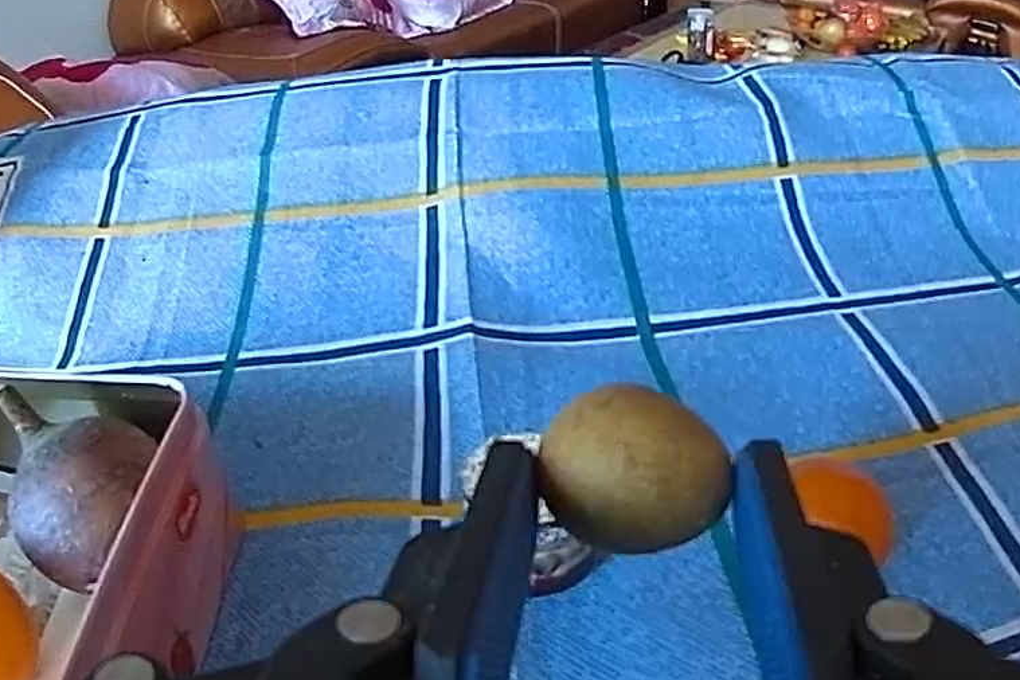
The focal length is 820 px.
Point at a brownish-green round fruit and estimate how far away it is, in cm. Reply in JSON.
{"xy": [634, 468], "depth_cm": 11.3}
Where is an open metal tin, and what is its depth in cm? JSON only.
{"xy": [147, 414], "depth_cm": 19.7}
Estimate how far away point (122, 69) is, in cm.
123.1
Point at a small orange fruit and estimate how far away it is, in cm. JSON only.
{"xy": [845, 505], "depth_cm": 18.8}
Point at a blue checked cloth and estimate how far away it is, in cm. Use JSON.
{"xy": [522, 280], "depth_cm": 31.5}
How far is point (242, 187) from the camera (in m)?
0.34
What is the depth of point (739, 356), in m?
0.29
